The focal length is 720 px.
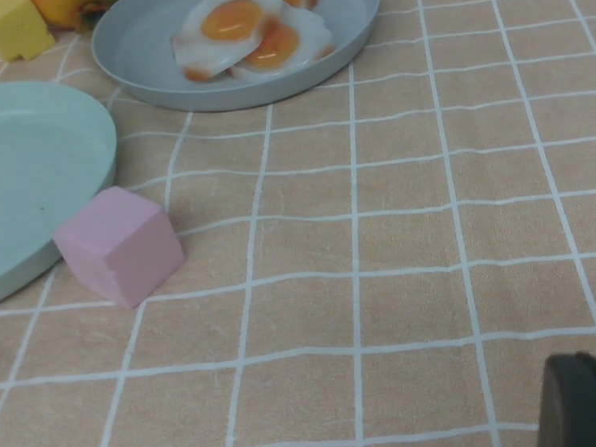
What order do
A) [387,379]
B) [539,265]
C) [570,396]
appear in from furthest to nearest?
[539,265] > [387,379] > [570,396]

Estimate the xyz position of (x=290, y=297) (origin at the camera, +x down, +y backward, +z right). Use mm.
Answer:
(32, -309, -3)

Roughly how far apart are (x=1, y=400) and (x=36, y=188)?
133 millimetres

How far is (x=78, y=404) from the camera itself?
29.4cm

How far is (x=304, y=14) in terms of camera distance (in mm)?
465

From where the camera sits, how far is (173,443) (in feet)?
0.893

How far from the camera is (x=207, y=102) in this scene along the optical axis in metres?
0.418

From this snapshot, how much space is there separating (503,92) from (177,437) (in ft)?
0.813

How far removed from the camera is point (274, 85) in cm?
41.0

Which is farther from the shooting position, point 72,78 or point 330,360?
point 72,78

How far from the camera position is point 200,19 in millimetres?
475

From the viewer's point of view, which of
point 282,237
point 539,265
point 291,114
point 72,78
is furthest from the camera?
point 72,78

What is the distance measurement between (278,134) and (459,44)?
12.8 centimetres

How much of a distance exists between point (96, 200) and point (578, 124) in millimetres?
237

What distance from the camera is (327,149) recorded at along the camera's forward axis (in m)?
0.385

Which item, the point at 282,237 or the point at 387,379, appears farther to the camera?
the point at 282,237

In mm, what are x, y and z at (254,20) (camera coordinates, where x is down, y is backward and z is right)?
(-126, -452, -27)

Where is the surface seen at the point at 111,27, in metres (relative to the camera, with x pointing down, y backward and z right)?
(-0.130, -0.497, -0.123)

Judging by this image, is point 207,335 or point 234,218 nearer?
point 207,335

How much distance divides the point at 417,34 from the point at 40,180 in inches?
9.36

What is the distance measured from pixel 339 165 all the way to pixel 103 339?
14.2cm

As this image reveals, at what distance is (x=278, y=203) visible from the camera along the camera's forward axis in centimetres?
35.6

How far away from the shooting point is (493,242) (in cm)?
31.2
